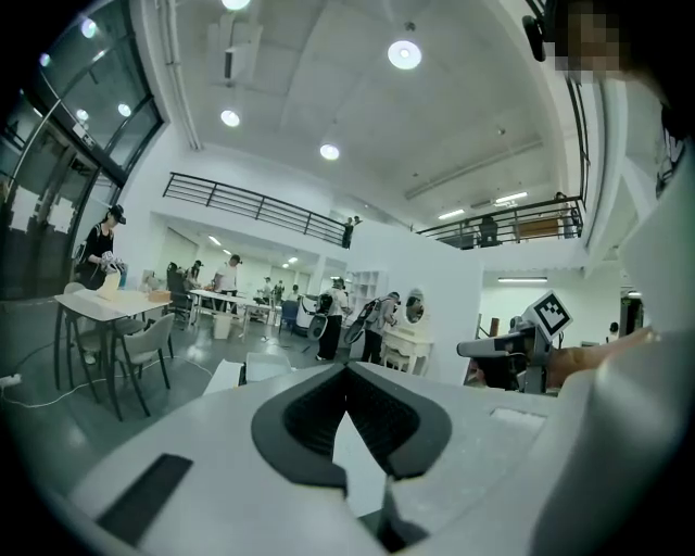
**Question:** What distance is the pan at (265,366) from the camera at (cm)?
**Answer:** It's about 59.2 cm away.

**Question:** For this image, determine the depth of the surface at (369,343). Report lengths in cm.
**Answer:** Roughly 254.1 cm.

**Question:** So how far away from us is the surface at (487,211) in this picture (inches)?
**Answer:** I'd estimate 206.0 in.

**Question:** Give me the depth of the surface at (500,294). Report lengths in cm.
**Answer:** I'd estimate 330.2 cm.

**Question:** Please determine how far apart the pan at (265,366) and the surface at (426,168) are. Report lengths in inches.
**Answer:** The distance is about 279.0 in.

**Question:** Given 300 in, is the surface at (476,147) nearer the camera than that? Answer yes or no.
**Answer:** Yes.

